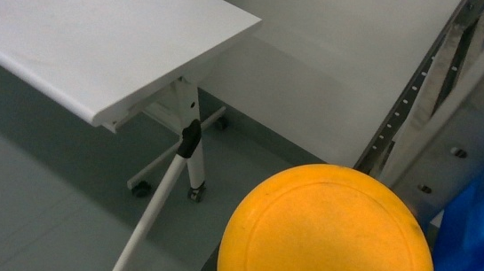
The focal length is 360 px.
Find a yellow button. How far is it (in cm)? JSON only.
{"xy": [324, 263], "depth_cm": 6.5}
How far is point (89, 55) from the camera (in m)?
0.593
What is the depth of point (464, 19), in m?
0.786
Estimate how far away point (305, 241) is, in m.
0.066
